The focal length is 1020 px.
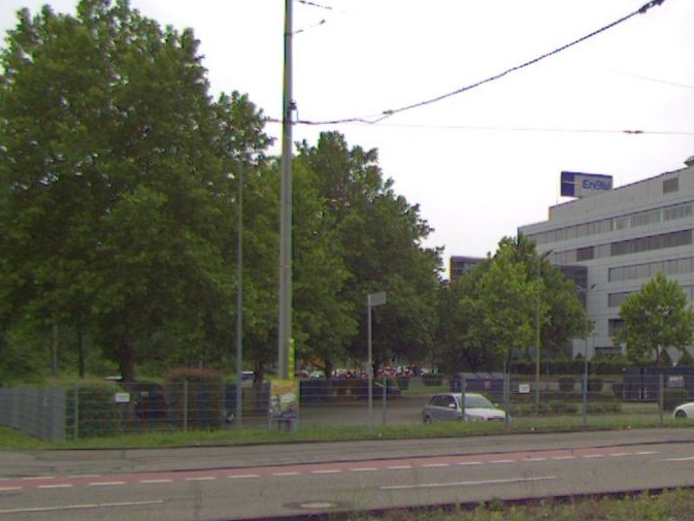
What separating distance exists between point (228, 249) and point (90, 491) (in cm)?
3459

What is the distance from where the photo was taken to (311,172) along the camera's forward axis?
68.0 meters

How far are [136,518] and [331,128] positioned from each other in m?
62.2

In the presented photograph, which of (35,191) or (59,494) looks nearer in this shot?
(59,494)

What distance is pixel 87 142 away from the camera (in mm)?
37175

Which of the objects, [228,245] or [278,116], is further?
[228,245]

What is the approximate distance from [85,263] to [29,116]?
5.38m

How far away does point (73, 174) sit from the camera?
4095 centimetres

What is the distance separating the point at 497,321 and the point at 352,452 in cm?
5076

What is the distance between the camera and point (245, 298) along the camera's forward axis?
39.4 meters

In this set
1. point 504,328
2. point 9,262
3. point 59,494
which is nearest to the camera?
point 59,494

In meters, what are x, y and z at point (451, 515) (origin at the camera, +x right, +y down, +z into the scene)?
(1.05, 2.45, 10.00)

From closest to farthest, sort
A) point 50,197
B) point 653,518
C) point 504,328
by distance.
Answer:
point 653,518 < point 50,197 < point 504,328

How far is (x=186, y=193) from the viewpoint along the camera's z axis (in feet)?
122

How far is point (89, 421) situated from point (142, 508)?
14544mm

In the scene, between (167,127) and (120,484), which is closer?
(120,484)

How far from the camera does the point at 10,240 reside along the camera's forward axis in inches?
1663

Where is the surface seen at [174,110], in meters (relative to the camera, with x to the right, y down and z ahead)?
(-6.06, -5.13, 38.90)

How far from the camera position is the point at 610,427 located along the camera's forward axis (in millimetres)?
23794

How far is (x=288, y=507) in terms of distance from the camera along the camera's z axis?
11420 mm

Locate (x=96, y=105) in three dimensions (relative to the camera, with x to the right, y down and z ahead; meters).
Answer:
(-8.62, -5.14, 38.27)

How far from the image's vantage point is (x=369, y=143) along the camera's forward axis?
70924mm

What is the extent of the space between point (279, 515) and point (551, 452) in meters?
9.63
